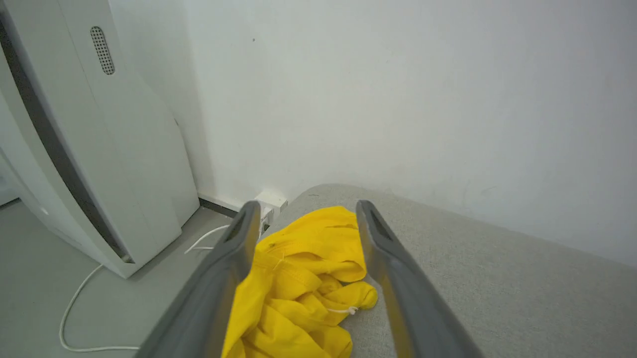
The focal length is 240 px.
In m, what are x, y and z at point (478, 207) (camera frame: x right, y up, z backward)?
(0.354, -0.072, -0.530)

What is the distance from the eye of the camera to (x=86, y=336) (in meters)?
0.553

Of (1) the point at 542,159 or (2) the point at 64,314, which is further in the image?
(2) the point at 64,314

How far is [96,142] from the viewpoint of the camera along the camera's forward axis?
0.511m

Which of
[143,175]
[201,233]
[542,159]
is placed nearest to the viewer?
[542,159]

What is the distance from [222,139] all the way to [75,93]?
1.167 feet

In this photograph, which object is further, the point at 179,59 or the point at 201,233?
the point at 201,233

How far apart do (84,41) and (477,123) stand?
30.28 inches

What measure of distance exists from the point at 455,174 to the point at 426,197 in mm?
84

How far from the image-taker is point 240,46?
1.915 ft

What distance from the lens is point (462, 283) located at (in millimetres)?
284

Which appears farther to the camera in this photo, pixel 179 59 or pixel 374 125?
pixel 179 59

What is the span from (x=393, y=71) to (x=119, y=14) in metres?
0.810

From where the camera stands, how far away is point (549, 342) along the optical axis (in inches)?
8.83

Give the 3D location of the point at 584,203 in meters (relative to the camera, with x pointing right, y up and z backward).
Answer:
(0.509, -0.054, -0.439)

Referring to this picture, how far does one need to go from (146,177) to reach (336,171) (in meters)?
0.517

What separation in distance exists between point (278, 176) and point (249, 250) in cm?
65.5

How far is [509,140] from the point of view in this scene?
0.447m

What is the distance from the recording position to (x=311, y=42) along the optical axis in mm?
511

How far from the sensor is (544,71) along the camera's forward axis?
0.380m

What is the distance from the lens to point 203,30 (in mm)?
603

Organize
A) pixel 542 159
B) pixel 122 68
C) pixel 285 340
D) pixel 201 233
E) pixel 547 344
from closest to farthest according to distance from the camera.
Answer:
pixel 285 340
pixel 547 344
pixel 542 159
pixel 122 68
pixel 201 233

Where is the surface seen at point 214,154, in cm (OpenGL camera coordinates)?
(-33.6, 6.7, -80.7)
